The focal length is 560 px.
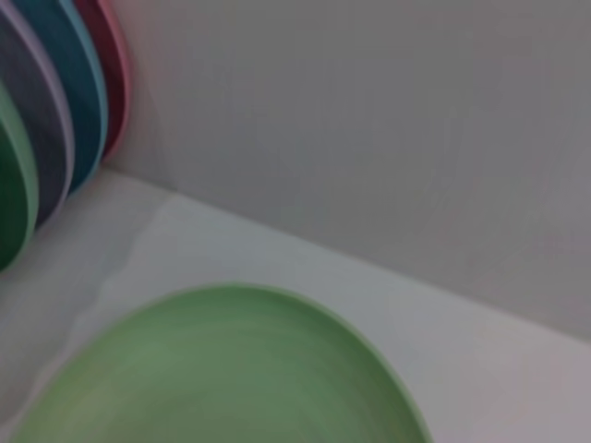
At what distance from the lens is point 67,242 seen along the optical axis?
0.389 m

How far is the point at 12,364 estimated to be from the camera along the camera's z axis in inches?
12.74

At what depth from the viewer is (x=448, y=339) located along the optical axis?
372 mm

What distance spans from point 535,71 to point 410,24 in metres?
0.065

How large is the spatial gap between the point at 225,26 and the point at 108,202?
168 mm

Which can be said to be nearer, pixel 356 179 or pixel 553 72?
pixel 553 72

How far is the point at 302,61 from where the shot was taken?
324 mm

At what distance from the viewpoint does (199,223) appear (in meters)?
0.415

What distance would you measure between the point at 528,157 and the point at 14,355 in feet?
1.021

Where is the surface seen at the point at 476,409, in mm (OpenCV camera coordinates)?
(105, 112, 339)

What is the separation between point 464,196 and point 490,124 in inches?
2.04

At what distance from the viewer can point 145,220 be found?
16.17 inches

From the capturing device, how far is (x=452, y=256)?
37.5 cm

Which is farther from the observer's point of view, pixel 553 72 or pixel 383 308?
pixel 383 308

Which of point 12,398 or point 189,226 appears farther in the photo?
point 189,226

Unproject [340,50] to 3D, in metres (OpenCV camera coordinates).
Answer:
(0.021, -0.096, 0.310)

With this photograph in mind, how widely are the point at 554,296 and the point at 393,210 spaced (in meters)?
0.115

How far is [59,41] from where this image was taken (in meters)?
0.320

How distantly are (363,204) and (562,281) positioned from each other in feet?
0.434

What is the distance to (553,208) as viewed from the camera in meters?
0.320

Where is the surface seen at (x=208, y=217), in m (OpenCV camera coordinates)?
(-0.070, -0.004, 0.420)
